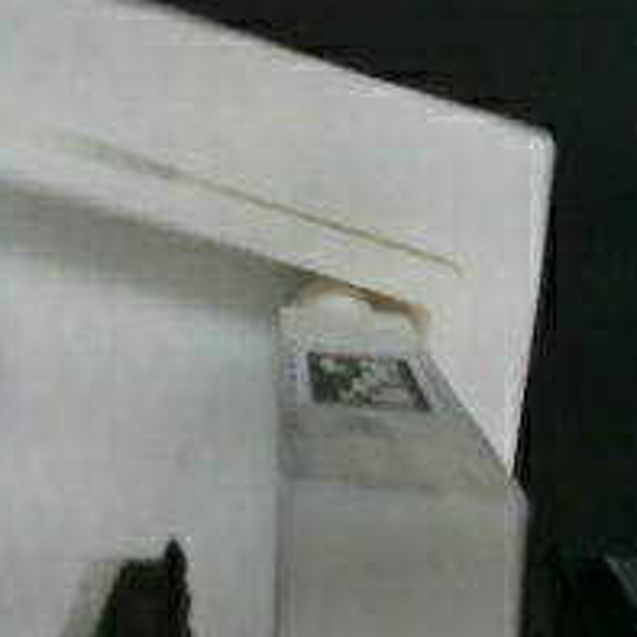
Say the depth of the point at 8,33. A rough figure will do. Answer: 0.11 m
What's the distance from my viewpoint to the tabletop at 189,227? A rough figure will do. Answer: 0.12 m
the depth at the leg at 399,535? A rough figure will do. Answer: 0.07 m
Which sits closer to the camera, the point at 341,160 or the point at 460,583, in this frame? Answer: the point at 460,583
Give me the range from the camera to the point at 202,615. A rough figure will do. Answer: 0.16 m
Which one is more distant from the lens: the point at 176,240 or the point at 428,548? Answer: the point at 176,240
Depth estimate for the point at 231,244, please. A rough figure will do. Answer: 0.12 m
